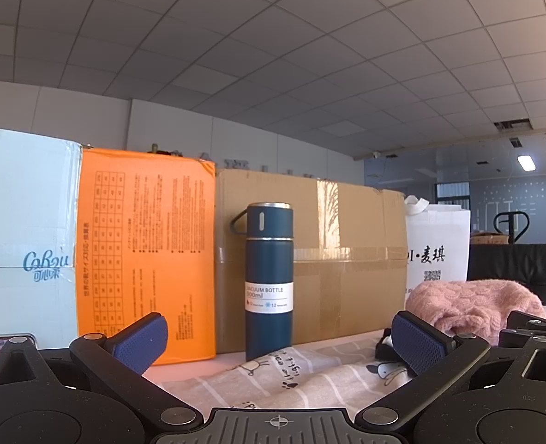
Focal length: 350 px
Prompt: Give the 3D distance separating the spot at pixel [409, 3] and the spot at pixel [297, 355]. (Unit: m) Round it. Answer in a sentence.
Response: The distance of the spot at pixel [409, 3] from the spot at pixel [297, 355] is about 2.42 meters.

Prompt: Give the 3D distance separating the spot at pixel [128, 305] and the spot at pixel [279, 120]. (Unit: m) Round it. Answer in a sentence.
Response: The distance of the spot at pixel [128, 305] from the spot at pixel [279, 120] is about 4.27 meters.

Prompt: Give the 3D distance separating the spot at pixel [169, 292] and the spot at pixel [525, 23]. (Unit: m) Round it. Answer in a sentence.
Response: The distance of the spot at pixel [169, 292] from the spot at pixel [525, 23] is about 2.87 meters.

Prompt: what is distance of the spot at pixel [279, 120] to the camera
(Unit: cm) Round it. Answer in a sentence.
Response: The spot at pixel [279, 120] appears at a camera distance of 440 centimeters.

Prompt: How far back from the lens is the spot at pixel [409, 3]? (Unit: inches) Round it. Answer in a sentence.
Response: The camera is separated from the spot at pixel [409, 3] by 75 inches.

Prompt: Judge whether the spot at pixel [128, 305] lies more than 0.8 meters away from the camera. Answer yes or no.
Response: No

